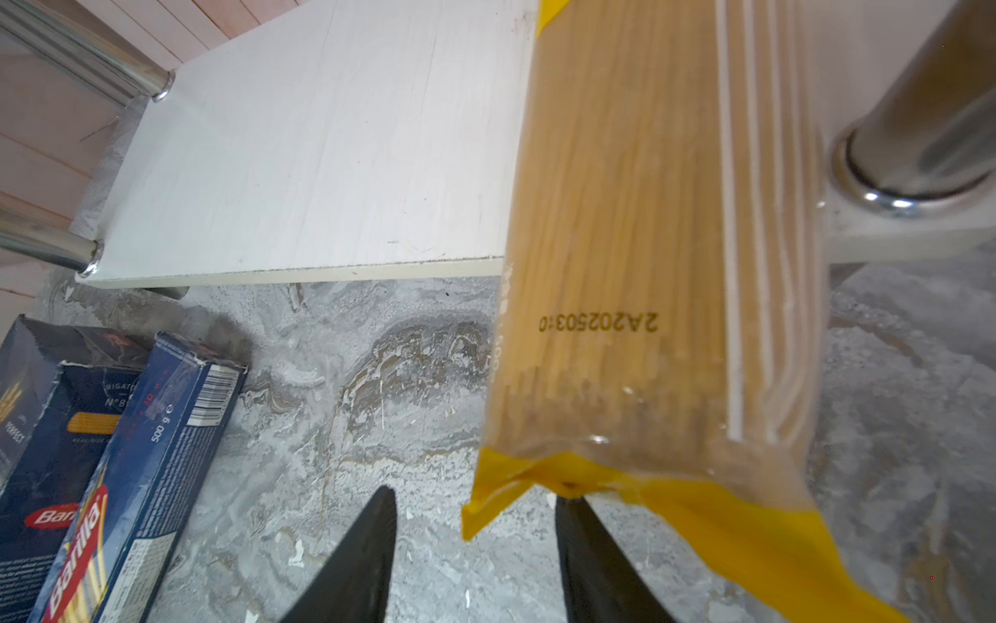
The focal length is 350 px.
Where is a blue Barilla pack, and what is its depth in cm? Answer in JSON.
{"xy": [109, 567], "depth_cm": 21.7}
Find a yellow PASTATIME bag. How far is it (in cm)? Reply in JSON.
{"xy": [662, 316], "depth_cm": 7.9}
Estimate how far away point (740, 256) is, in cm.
7.6
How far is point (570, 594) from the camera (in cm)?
7.9
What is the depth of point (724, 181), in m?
0.082
